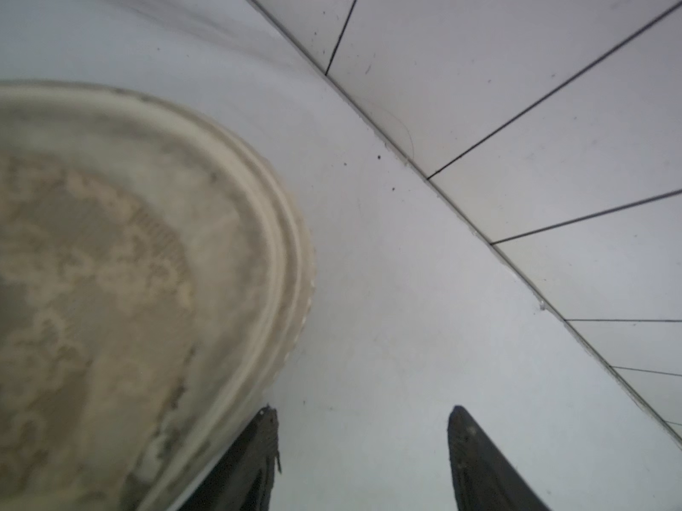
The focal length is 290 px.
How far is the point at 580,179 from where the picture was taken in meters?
0.128

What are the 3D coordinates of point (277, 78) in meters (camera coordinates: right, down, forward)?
(-0.029, -0.078, 0.136)

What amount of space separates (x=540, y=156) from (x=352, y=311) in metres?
0.109

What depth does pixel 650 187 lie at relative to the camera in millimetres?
115

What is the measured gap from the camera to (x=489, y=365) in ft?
0.494

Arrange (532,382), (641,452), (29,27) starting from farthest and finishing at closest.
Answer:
(641,452) > (532,382) > (29,27)

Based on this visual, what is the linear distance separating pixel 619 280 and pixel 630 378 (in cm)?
9.6

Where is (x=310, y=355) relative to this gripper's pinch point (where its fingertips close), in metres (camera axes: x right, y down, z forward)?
(-0.015, -0.014, 0.015)

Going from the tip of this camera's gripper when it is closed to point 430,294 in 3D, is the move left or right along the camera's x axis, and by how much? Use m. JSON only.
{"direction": "right", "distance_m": 0.042}

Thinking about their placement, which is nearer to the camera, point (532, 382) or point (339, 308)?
point (339, 308)

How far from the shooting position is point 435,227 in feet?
0.510

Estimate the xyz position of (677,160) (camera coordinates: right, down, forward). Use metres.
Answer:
(0.127, -0.034, 0.104)

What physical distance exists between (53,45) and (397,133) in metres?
0.139

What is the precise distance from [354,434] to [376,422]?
0.010 metres

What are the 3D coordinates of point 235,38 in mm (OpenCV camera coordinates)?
(-47, -91, 131)

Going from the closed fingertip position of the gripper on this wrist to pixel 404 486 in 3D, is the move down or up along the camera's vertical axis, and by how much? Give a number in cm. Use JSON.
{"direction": "down", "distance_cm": 3.8}

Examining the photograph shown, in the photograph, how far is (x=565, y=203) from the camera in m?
0.139

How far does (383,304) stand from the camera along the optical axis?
129 mm

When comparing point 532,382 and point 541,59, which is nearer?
point 541,59

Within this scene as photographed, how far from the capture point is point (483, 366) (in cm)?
14.9

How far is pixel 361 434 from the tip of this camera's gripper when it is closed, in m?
0.023

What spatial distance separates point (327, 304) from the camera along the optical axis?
0.117 meters

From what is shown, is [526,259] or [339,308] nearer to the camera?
[339,308]

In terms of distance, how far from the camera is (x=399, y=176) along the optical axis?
0.498 feet

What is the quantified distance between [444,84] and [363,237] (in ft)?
0.246

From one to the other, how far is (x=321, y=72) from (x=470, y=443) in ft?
0.526

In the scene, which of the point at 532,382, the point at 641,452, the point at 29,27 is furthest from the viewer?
the point at 641,452
